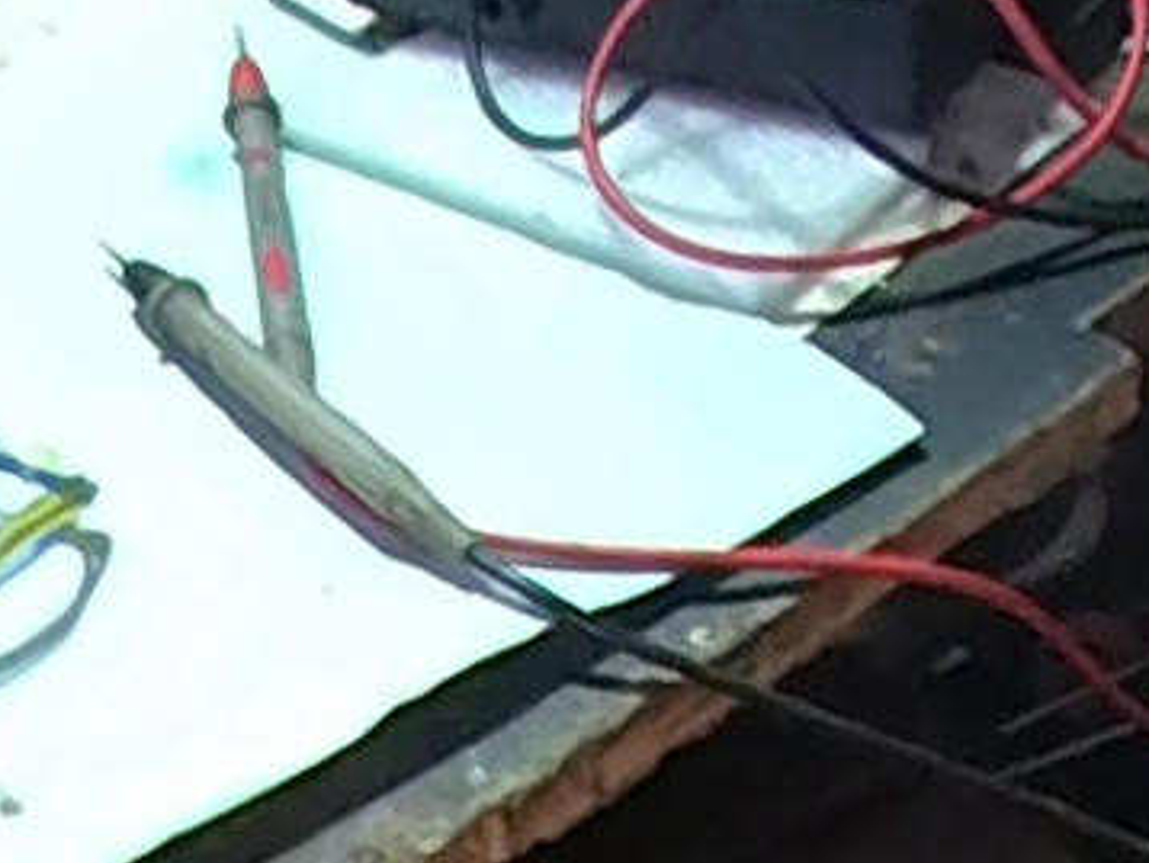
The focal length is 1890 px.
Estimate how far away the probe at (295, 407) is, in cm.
36.3
